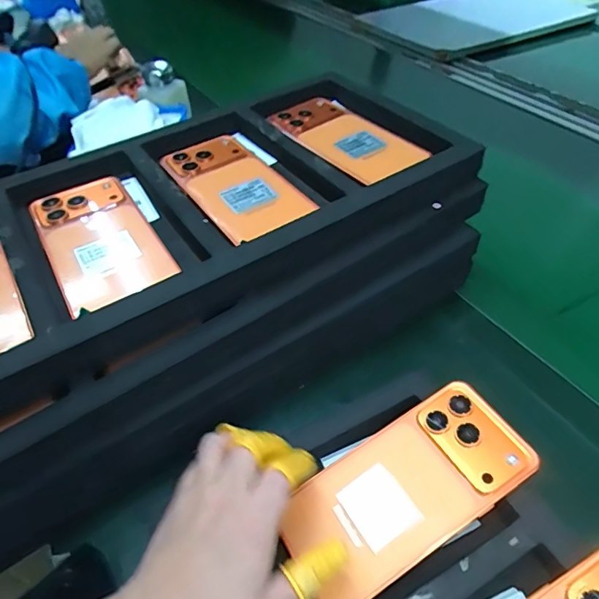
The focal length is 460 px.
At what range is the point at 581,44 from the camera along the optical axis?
1042 millimetres

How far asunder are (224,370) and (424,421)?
0.14 metres

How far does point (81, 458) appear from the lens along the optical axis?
0.927ft

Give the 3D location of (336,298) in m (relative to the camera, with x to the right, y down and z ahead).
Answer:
(0.028, -0.001, 0.353)

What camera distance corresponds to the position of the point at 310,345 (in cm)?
35.5

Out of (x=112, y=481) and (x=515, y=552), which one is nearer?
(x=515, y=552)

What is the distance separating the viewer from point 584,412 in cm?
34.4

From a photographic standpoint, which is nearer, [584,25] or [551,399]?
[551,399]

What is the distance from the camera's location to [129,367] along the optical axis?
290 millimetres

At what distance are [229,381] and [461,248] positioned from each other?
0.23m

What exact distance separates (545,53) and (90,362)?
45.27 inches

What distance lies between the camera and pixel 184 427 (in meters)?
0.32

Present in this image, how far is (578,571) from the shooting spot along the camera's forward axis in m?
0.25

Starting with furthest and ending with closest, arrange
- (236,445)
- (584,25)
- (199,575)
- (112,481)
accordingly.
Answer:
(584,25)
(112,481)
(236,445)
(199,575)

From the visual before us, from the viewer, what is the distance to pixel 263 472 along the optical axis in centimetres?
25.9

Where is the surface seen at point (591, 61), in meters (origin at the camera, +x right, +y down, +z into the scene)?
(0.660, -0.538, 1.048)

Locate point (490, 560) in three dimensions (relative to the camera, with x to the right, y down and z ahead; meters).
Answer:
(0.110, 0.151, 0.268)

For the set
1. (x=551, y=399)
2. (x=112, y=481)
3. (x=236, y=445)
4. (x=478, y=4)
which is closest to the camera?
(x=236, y=445)

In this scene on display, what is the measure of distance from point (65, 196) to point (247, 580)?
325 millimetres

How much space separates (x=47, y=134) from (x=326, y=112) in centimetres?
34.0

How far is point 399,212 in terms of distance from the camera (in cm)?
36.6

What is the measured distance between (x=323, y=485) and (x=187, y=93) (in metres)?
0.57

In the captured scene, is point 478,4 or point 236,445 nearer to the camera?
point 236,445
